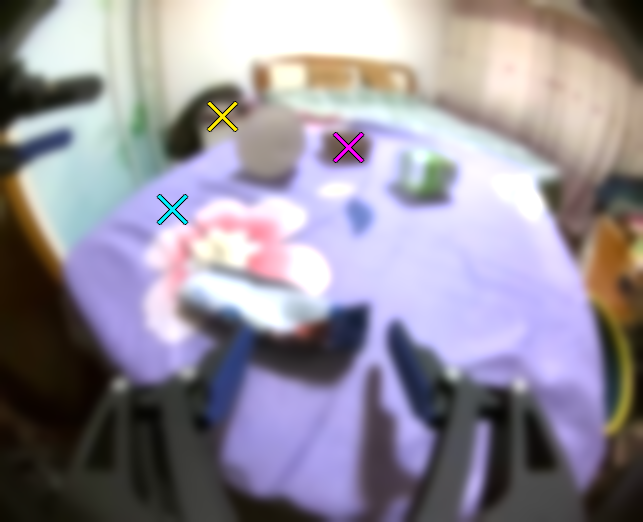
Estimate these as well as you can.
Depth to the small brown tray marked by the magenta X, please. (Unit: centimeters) 31.3cm
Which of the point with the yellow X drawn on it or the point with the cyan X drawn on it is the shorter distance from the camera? the point with the cyan X drawn on it
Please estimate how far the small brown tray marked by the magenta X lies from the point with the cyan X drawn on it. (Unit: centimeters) 24.1cm
